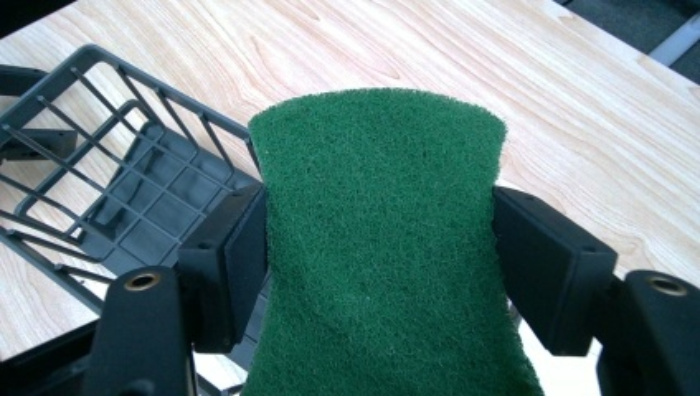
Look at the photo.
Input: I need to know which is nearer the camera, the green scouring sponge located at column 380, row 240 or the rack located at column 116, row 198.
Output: The nearer one is the green scouring sponge.
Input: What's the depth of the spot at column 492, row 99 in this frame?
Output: About 29.2 cm from the camera.
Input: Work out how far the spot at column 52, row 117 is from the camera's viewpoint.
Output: Approximately 27.7 cm.
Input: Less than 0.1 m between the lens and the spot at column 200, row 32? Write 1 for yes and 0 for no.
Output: 0
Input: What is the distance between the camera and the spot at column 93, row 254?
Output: I'd say 22.4 cm.
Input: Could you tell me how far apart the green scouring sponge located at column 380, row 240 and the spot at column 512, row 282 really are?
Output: Around 3.3 cm, point to point.
